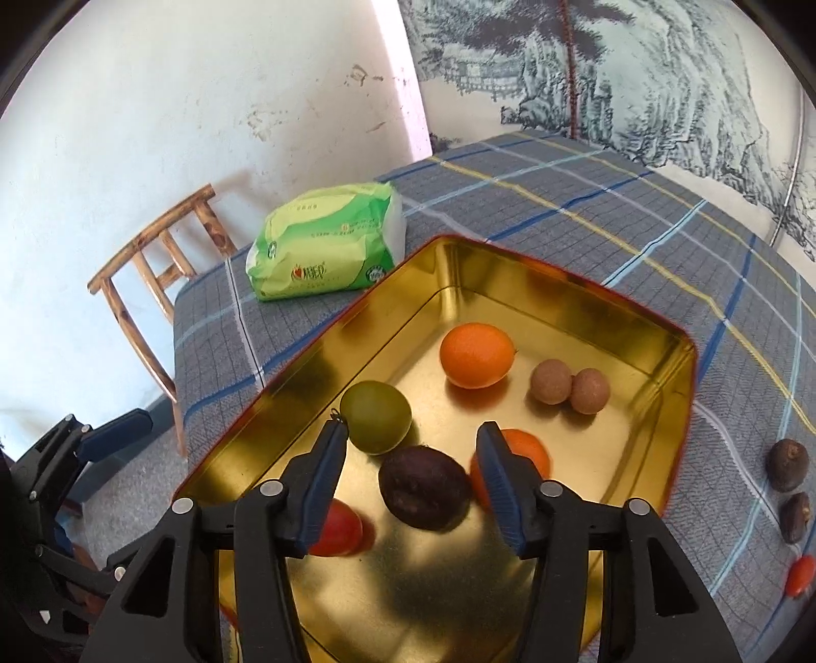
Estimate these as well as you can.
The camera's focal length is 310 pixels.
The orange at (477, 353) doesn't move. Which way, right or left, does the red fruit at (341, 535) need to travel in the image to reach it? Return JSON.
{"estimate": "right"}
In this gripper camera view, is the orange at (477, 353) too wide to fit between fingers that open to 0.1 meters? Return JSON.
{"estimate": false}
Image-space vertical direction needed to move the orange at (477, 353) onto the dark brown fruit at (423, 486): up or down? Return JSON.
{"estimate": "down"}
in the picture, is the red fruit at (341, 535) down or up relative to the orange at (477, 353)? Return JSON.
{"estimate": "down"}
